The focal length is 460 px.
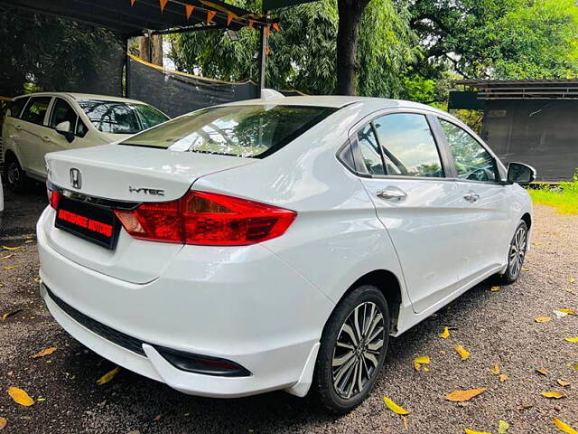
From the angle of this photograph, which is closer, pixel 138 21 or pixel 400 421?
pixel 400 421

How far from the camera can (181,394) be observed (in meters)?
2.38

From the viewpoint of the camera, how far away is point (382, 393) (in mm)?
2508

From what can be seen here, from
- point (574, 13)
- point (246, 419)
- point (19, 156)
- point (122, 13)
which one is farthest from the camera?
point (574, 13)

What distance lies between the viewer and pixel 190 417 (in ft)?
7.23

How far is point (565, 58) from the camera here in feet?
58.1

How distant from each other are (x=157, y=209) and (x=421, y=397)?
1.74 metres

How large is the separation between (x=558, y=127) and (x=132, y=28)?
38.7 feet

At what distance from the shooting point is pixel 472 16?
58.0 feet

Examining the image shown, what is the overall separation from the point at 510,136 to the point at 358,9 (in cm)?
866

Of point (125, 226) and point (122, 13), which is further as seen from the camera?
point (122, 13)

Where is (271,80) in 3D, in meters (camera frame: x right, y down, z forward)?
(-0.51, -4.00, 13.43)

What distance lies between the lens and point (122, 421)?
7.06ft

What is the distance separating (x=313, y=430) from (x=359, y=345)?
453 mm

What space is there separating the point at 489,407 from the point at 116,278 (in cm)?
200

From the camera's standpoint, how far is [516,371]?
2832mm

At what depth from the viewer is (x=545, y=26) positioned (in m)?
17.5

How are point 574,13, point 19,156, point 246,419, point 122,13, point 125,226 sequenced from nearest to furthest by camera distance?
point 125,226 < point 246,419 < point 19,156 < point 122,13 < point 574,13

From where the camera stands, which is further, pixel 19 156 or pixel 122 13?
pixel 122 13

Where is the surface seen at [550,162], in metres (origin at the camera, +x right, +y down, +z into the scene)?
(7.67, -1.60, 13.49)

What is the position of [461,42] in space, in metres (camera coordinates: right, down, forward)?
(6.75, -6.85, 18.03)

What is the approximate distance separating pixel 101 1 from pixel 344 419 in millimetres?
8488

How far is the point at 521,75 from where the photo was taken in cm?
1664
